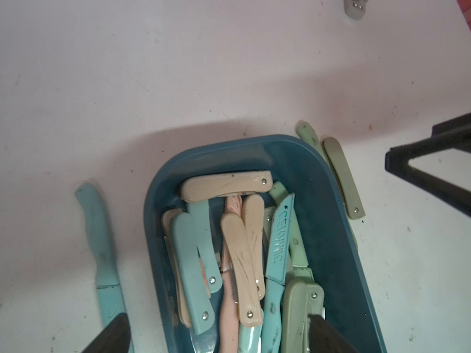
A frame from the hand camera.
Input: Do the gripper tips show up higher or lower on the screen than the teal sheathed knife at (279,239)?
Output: lower
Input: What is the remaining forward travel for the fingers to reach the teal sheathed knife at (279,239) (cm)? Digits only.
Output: 12.3
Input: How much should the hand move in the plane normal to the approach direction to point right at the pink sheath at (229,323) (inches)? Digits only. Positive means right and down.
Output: (+0.5, +4.1)
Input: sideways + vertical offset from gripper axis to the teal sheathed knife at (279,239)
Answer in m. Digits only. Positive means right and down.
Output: (+0.064, +0.049)
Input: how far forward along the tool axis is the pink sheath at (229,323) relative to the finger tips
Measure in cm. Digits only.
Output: 7.6
